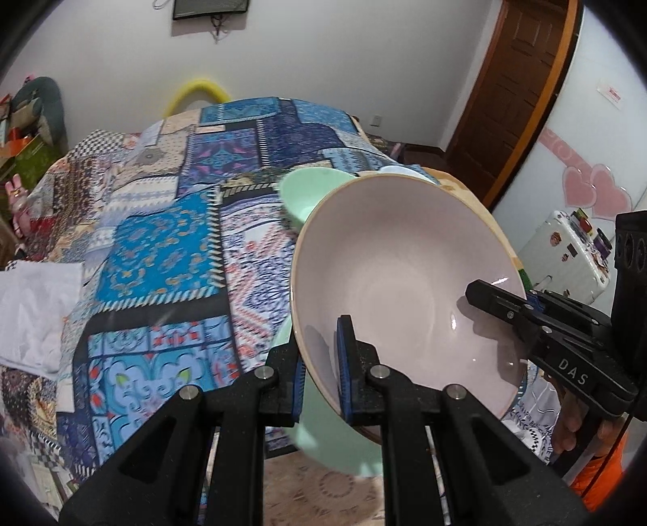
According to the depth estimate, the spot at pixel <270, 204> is 343mm from the camera.
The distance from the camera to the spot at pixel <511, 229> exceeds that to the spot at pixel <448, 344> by 959mm.
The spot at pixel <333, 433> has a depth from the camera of 173mm.
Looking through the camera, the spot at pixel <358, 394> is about 69mm away.
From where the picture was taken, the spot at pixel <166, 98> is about 969mm away.
